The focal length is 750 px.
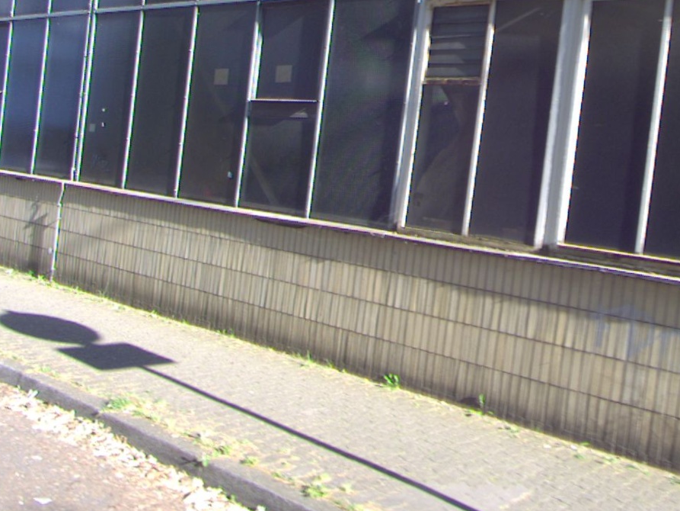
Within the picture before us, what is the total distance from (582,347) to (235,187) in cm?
384

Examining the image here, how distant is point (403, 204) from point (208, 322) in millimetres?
2489

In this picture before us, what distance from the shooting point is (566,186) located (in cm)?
495

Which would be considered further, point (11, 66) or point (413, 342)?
point (11, 66)

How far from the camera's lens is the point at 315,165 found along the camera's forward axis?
669 cm

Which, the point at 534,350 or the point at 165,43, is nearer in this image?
the point at 534,350

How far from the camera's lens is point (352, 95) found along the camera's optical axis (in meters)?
6.36

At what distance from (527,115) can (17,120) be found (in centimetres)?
675

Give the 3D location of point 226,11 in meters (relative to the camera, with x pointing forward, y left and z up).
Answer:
(7.57, 1.06, 2.28)

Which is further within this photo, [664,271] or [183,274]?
[183,274]

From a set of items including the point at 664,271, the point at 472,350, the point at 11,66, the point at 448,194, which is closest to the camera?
the point at 664,271

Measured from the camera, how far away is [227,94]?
24.8 ft

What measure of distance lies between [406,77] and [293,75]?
1248 mm

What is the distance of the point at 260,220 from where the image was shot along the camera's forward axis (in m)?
6.98

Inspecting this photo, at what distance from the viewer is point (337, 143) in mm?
6464

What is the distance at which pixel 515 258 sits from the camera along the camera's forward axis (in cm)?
504

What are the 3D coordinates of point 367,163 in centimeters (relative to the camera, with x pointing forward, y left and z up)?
(625, -24, 73)

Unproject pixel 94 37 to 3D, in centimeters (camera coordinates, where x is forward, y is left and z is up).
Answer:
(931, 277, 243)

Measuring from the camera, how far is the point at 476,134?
657 cm

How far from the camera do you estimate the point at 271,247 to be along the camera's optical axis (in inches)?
270

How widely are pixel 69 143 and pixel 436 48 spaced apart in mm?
5480

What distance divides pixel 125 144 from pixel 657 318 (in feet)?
20.3

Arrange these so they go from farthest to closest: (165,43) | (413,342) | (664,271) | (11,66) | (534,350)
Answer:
(11,66)
(165,43)
(413,342)
(534,350)
(664,271)
